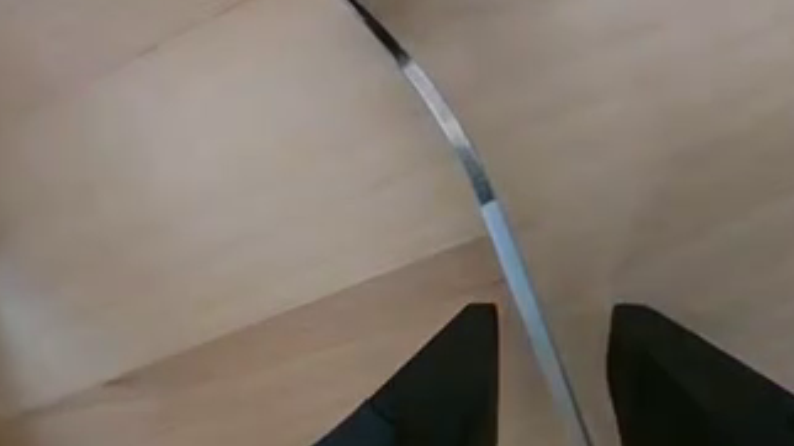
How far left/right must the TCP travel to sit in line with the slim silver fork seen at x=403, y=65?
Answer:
left by 2.1 cm
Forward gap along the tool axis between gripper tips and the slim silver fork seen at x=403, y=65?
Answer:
approximately 1.8 cm
